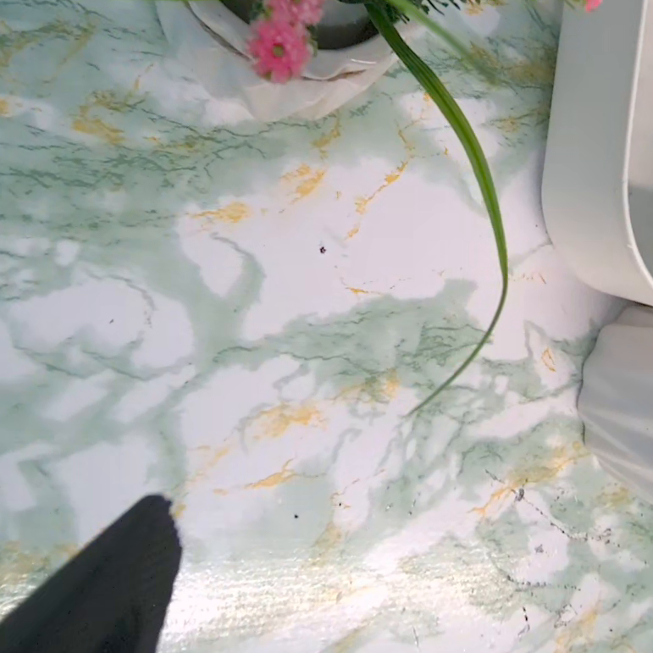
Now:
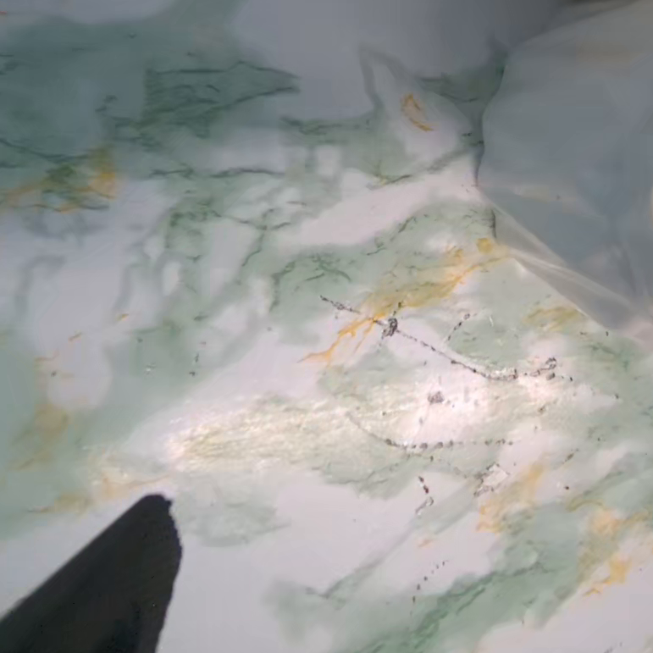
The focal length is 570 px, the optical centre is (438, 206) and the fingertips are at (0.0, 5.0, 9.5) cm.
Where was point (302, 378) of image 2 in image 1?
[467, 524]
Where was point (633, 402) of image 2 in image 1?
out of view
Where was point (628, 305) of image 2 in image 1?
out of view
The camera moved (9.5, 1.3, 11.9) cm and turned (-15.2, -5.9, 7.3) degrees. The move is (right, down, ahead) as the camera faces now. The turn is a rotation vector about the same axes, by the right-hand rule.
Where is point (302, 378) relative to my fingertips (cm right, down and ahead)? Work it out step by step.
Same point in image 1: (467, 524)
Lens distortion: small
With the camera's turn undone = (467, 524) rotated by (15.2, 5.9, -7.3) degrees = (548, 342)
Disparity in x = 548 - 302 = 246 px
Pixels from centre = 548 - 438 = 110 px
Depth = (focal length * move right - pixels from centre * move ahead) / disparity = (570 * 9.5 - 110 * 11.9) / 246 = (5415 - 1309) / 246 = 4106 / 246 = 16.7 cm
Right of the camera ~ -4.0 cm
Down from the camera ~ 4.7 cm
Offset = (right, down, depth) - fingertips = (-4.0, 4.7, 16.7) - (0.0, 5.0, 9.5) = (-4.0, -0.3, 7.2) cm
Would the fingertips close on that exact spot? no
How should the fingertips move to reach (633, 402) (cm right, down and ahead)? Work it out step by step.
Same point in image 1: out of view, so can't triangulate
Depth ~ 21.2 cm
Right of the camera ~ 7.3 cm
Down from the camera ~ 6.9 cm
Offset = (right, down, depth) - fingertips = (7.3, 6.9, 21.2) - (0.0, 5.0, 9.5) = (7.3, 1.9, 11.7) cm
Would the fingertips close on that exact spot? no
